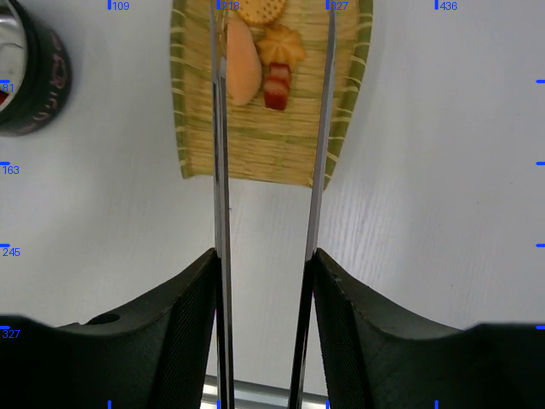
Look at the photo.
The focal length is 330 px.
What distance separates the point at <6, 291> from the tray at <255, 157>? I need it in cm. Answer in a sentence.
The tray at <255, 157> lies at a distance from the point at <6, 291> of about 28.3cm.
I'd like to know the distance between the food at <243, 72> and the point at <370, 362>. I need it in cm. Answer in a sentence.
The vector from the food at <243, 72> to the point at <370, 362> has a length of 27.5cm.
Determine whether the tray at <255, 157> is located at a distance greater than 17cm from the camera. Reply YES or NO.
YES.
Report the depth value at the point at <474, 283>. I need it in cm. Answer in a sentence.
The range from the camera to the point at <474, 283> is 32.6cm.
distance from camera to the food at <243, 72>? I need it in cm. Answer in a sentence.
The distance between the lens and the food at <243, 72> is 29.2cm.
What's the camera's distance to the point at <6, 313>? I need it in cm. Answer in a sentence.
The estimated depth of the point at <6, 313> from the camera is 33.0cm.
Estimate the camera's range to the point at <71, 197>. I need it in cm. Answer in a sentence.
The distance between the lens and the point at <71, 197> is 32.2cm.
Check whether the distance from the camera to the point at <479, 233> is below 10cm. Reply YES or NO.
NO.
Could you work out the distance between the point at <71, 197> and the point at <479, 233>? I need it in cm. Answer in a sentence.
As the crow flies, the point at <71, 197> to the point at <479, 233> is 39.9cm.
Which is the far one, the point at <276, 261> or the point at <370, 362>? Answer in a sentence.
Between the point at <276, 261> and the point at <370, 362>, the more distant from the lens is the point at <276, 261>.
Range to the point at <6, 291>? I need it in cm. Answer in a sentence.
The point at <6, 291> has a depth from the camera of 32.9cm.
